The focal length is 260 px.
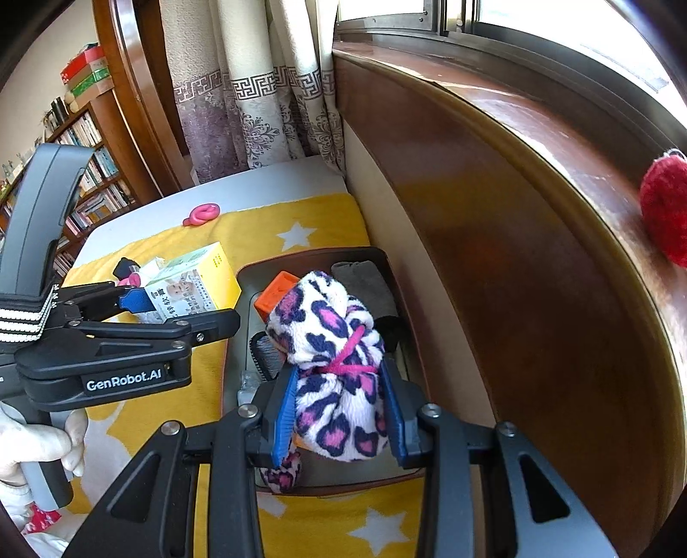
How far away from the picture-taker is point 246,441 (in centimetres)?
6.6

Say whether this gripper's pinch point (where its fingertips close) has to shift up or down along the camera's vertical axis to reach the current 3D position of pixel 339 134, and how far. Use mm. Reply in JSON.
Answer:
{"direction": "up", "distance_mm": 346}

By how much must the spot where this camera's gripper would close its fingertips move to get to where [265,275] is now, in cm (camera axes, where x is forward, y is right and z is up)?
(21.6, -10.5, 5.1)

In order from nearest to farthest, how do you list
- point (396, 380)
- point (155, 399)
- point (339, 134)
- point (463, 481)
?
1. point (463, 481)
2. point (396, 380)
3. point (155, 399)
4. point (339, 134)

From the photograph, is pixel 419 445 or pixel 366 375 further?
pixel 366 375

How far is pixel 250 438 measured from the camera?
0.221 ft

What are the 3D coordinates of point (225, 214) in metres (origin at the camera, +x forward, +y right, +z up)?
(0.473, -0.233, 0.142)

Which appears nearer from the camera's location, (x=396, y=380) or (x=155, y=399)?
(x=396, y=380)

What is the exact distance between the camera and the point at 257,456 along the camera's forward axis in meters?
0.063

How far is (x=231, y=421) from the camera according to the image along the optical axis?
0.228ft

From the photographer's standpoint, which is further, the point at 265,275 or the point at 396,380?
the point at 265,275

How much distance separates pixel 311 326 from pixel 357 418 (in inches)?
1.65

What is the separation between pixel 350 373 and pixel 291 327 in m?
0.030

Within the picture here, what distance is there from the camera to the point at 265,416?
75 mm

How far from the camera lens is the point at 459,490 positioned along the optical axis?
0.044m

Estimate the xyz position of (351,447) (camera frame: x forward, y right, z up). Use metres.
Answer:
(0.093, 0.003, -0.065)

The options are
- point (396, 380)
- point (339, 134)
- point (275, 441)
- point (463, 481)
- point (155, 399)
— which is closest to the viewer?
point (463, 481)

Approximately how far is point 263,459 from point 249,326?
0.916 feet

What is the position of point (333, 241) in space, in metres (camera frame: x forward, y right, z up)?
(0.436, -0.015, 0.074)

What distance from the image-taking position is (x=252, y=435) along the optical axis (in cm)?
6.9

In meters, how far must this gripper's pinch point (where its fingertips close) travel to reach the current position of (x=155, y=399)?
0.298

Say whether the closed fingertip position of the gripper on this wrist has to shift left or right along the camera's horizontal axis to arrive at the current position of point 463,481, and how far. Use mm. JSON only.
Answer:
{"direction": "right", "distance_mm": 29}

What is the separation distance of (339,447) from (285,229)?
409 millimetres

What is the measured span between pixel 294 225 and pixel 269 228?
4.6cm

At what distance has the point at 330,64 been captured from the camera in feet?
1.123

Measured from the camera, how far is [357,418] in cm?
9.5

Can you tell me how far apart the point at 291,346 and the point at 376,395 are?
40 millimetres
